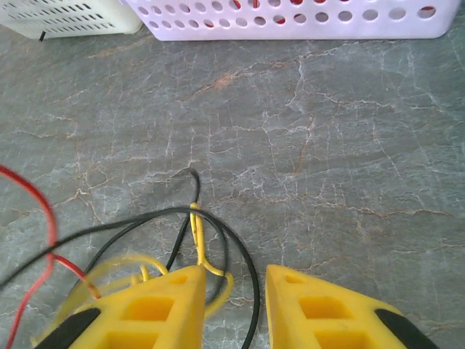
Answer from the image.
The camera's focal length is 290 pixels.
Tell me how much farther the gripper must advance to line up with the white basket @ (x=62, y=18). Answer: About 26.1 centimeters
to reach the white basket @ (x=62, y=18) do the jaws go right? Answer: No
